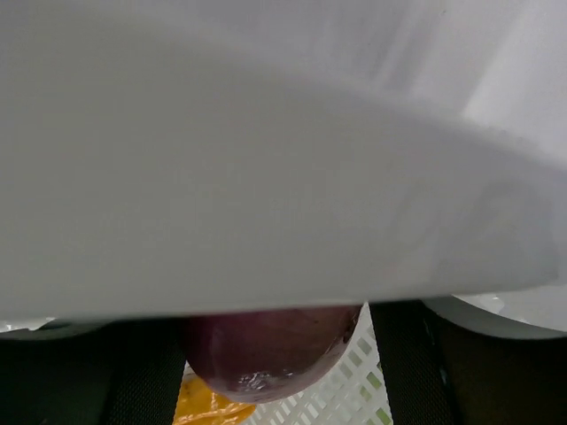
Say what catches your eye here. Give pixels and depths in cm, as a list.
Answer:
- purple onion (270, 350): 9.0 cm

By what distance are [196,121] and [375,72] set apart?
0.070m

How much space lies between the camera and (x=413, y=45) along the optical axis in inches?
5.15

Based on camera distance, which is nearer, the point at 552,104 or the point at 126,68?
the point at 126,68

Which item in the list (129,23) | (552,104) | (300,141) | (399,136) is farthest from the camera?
(552,104)

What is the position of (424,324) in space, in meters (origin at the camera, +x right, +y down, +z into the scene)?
(0.035, 0.028, 0.084)

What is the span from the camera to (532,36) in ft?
0.497

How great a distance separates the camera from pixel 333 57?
0.399 feet

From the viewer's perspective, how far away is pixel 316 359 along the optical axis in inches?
3.67

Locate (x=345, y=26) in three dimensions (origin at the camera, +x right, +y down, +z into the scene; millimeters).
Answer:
(21, -62, 116)

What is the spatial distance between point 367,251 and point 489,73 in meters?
0.098

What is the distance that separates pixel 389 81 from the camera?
13.6cm

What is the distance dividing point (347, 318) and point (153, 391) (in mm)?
57

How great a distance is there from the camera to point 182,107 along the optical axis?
109 mm

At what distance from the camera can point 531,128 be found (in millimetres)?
195

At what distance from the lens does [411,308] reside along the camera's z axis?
93 mm

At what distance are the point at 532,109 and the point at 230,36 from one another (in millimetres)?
170

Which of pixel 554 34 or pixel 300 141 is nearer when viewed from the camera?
pixel 300 141
